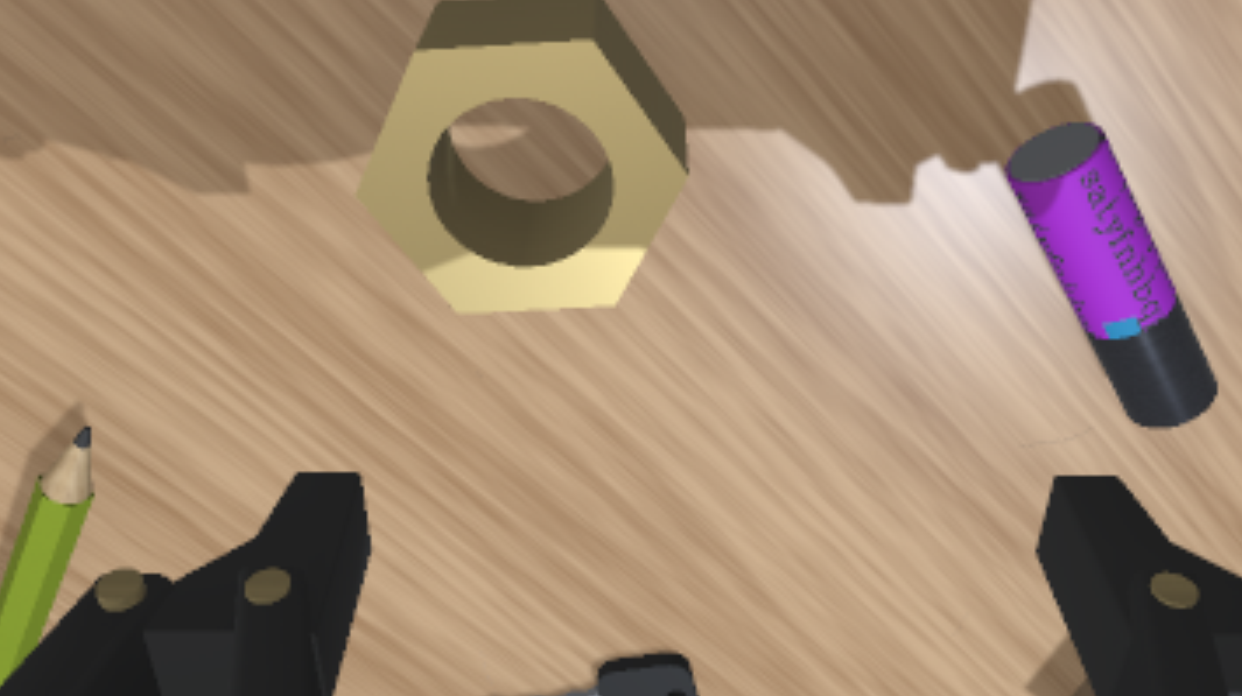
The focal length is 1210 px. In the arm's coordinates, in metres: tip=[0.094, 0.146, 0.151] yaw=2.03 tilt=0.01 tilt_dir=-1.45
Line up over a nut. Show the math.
Nut: pixel (491, 225)
Where the gripper would land: (691, 290)
Gap right in the image ≈ -0.030 m
Gap up in the image ≈ 0.017 m
Image right, in the arm's axes = (cos(yaw), sin(yaw)) = (cos(2.03), sin(2.03)) = (-0.443, 0.896)
Image up, in the arm's axes = (-sin(yaw), cos(yaw)) = (-0.896, -0.443)
Move = gap right * image right + gap up * image up = -0.030 * (-0.443, 0.896) + 0.017 * (-0.896, -0.443) = (-0.002, -0.034) m
Target = tip + move = (0.094, 0.146) + (-0.002, -0.034) = (0.092, 0.112) m
Length of the move = sqrt((-0.002)^2 + (-0.034)^2) = 0.034 m
Lined up already (within 0.02 m)? 0.034 >= 0.02, so no
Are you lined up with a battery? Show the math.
Battery: pixel (1114, 274)
Where the gripper would land: (691, 290)
Gap right in the image ≈ 0.059 m
Gap up in the image ≈ 0.012 m
Image right, in the arm's axes = (cos(yaw), sin(yaw)) = (cos(2.03), sin(2.03)) = (-0.443, 0.896)
Image up, in the arm's axes = (-sin(yaw), cos(yaw)) = (-0.896, -0.443)
Move = gap right * image right + gap up * image up = 0.059 * (-0.443, 0.896) + 0.012 * (-0.896, -0.443) = (-0.037, 0.048) m
Target = tip + move = (0.094, 0.146) + (-0.037, 0.048) = (0.057, 0.194) m
Length of the move = sqrt((-0.037)^2 + 0.048^2) = 0.061 m
Lined up (within 0.02 m)? 0.061 >= 0.02, so no
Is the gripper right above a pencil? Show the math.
Pencil: pixel (5, 645)
Where the gripper would land: (691, 290)
Gap right in the image ≈ -0.125 m
Gap up in the image ≈ -0.072 m
Image right, in the arm's axes = (cos(yaw), sin(yaw)) = (cos(2.03), sin(2.03)) = (-0.443, 0.896)
Image up, in the arm's axes = (-sin(yaw), cos(yaw)) = (-0.896, -0.443)
Move = gap right * image right + gap up * image up = -0.125 * (-0.443, 0.896) + (-0.072) * (-0.896, -0.443) = (0.120, -0.080) m
Target = tip + move = (0.094, 0.146) + (0.120, -0.080) = (0.214, 0.066) m
Length of the move = sqrt(0.120^2 + (-0.080)^2) = 0.144 m
Lined up (within 0.02 m)? 0.144 >= 0.02, so no
